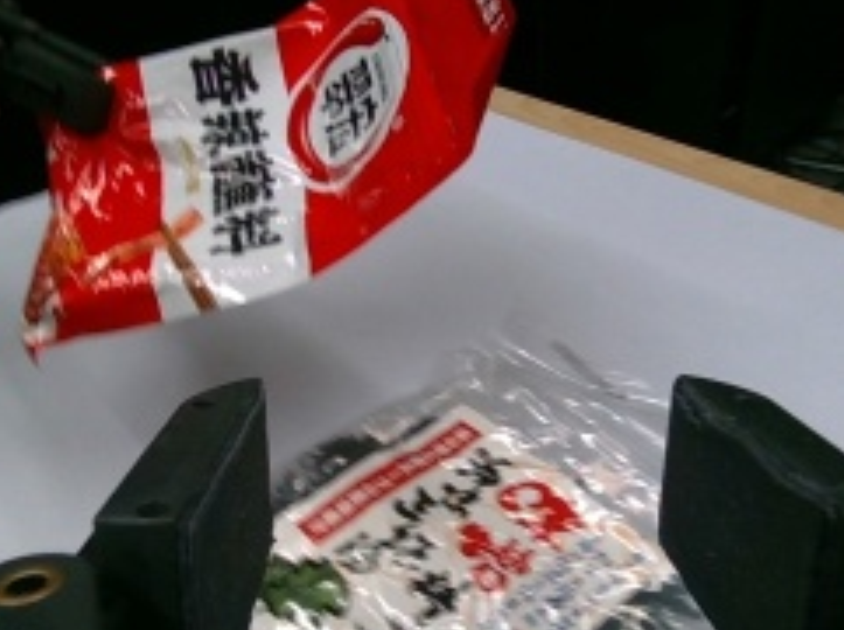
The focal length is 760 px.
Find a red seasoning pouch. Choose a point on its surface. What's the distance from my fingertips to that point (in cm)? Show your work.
Where the fingertips would meet: at (461, 423), depth ≈ 11.2 cm
Red seasoning pouch: at (292, 127), depth ≈ 29.5 cm
Forward = object depth - fingertip depth = 29.5 - 11.2 = 18.3 cm
Right of the fingertips ≈ -5.1 cm
Down from the fingertips ≈ -10.4 cm
Total distance = √(forward² + right² + down²) = √(18.3² + (-5.1)² + (-10.4)²) = 21.7 cm
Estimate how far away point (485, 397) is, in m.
0.316
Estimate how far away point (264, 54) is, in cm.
30.6
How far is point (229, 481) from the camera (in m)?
0.078
